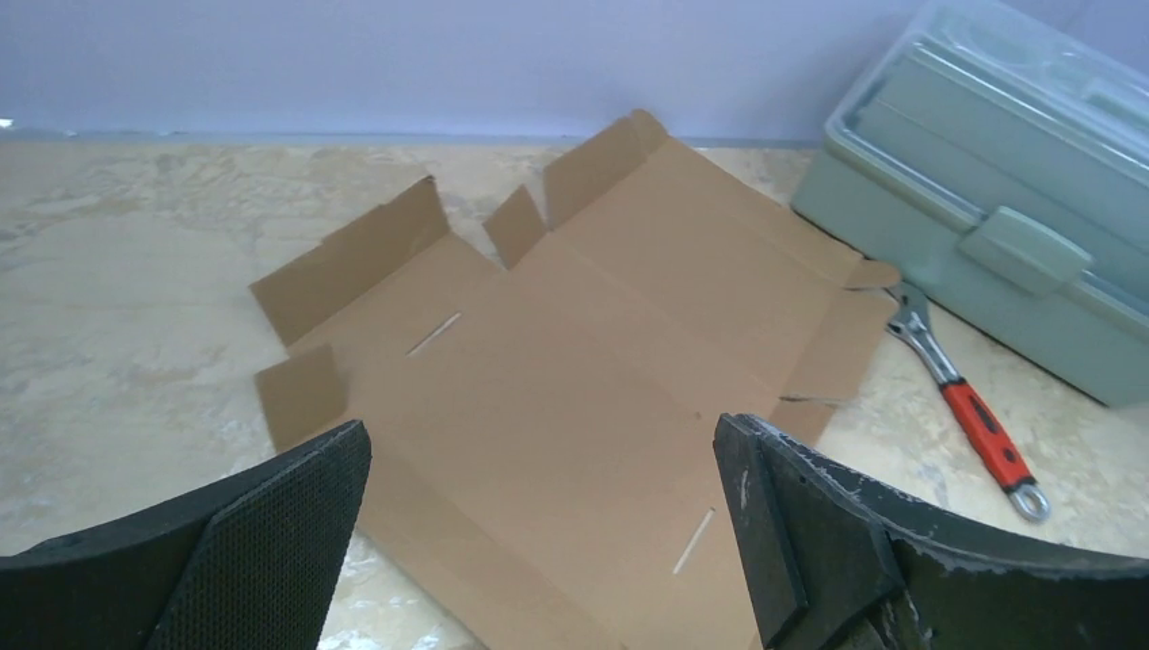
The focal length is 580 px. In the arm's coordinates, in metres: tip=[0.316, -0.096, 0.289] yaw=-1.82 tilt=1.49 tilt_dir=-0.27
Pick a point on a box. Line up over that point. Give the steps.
Box: pixel (539, 378)
Spot straight below the gripper: (477, 624)
Offset right in the picture: about 0.030 m
Offset up in the picture: about 0.181 m
Picture right, in the arm's axes = (cos(yaw), sin(yaw)) = (cos(-1.82), sin(-1.82)) = (-0.247, -0.969)
Picture up, in the arm's axes = (-sin(yaw), cos(yaw)) = (0.969, -0.247)
Move = offset right * picture right + offset up * picture up = 0.030 * (-0.247, -0.969) + 0.181 * (0.969, -0.247) = (0.168, -0.074) m
New position = tip + move = (0.316, -0.096) + (0.168, -0.074) = (0.484, -0.170) m
Length of the move = sqrt(0.168^2 + (-0.074)^2) = 0.184 m
Lined up before the move (within 0.02 m)? 0.184 >= 0.02, so no
